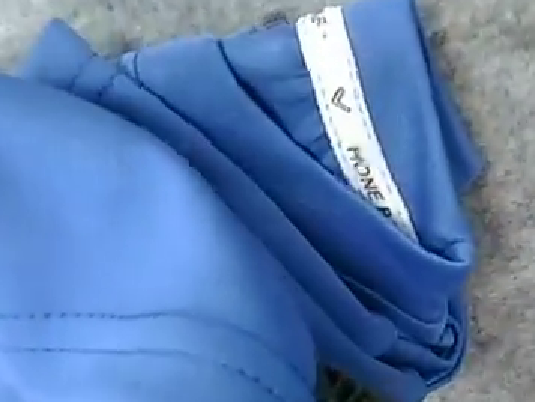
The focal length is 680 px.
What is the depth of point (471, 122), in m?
0.17
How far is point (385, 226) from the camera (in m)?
0.15
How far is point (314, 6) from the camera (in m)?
0.15
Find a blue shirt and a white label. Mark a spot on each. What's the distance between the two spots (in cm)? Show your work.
Blue shirt: pixel (229, 166), depth ≈ 14.2 cm
White label: pixel (322, 30), depth ≈ 14.0 cm
Difference in the image plane ≈ 3.3 cm
Depth difference = 14.2 − 14.0 = 0.2 cm
Distance = √(difference in the image plane² + depth difference²) = √(3.3² + 0.2²) = 3.3 cm
